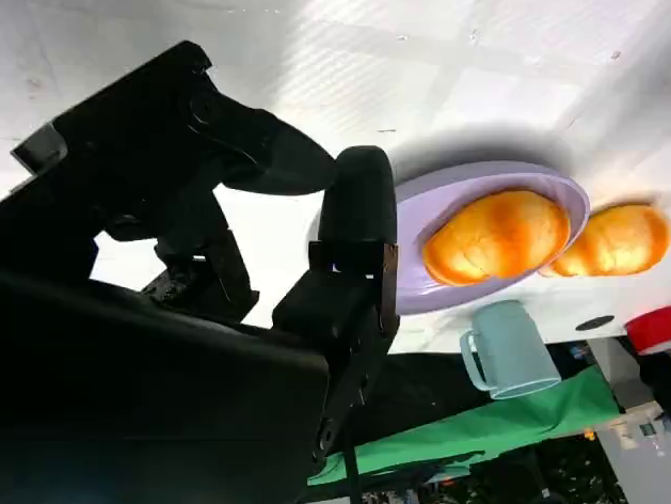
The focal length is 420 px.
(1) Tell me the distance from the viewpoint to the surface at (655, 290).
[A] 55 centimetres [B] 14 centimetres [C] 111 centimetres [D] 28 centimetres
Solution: A
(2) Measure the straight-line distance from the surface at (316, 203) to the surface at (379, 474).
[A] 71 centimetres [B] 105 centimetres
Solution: B
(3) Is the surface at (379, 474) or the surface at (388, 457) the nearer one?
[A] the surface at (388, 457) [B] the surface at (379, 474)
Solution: A
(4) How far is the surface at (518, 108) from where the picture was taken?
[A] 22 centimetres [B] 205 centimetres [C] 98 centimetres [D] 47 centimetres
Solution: A
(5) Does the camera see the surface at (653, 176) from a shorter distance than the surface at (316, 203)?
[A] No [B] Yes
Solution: A
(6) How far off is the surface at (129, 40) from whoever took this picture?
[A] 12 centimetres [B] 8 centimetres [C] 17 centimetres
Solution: C
